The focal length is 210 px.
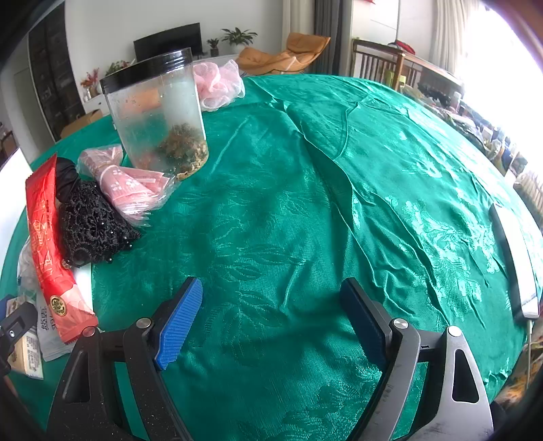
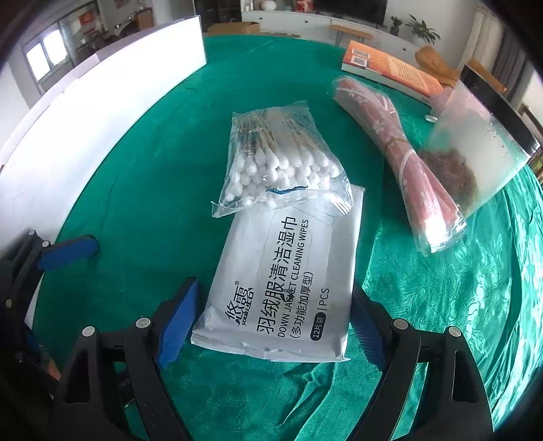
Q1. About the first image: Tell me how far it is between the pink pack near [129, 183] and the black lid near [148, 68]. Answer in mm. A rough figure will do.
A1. 97 mm

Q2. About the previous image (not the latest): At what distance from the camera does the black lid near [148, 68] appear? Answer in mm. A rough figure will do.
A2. 98 mm

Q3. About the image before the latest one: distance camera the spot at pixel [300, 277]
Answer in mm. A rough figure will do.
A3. 125 mm

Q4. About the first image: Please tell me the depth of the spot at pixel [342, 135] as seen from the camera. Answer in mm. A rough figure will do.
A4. 234 mm

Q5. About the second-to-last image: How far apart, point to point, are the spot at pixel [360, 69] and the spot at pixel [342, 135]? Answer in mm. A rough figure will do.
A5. 2561 mm

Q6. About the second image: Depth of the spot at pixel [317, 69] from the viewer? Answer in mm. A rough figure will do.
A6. 257 mm

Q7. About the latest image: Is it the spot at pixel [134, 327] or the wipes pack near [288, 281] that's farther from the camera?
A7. The wipes pack near [288, 281]

